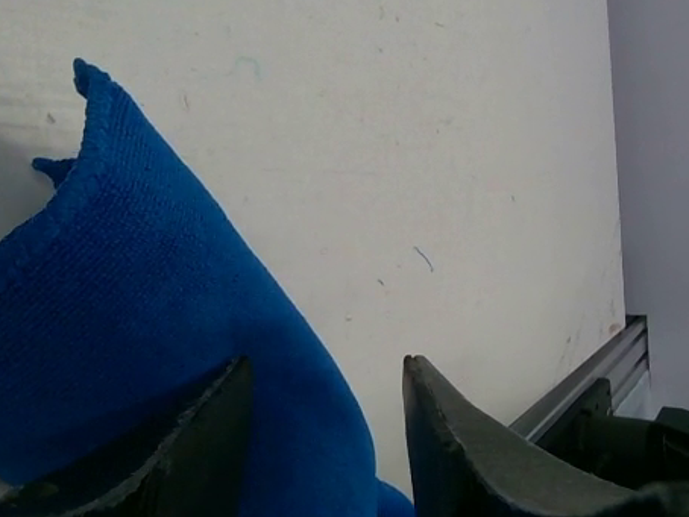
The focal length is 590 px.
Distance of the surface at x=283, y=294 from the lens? The camera is 151 mm from the surface at x=283, y=294.
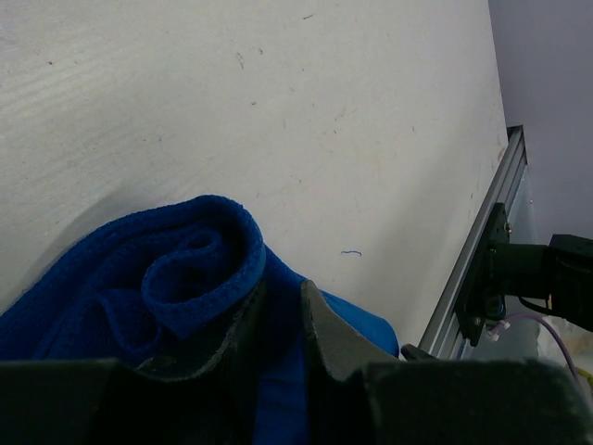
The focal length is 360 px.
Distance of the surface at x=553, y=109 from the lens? The camera is 561 mm from the surface at x=553, y=109.
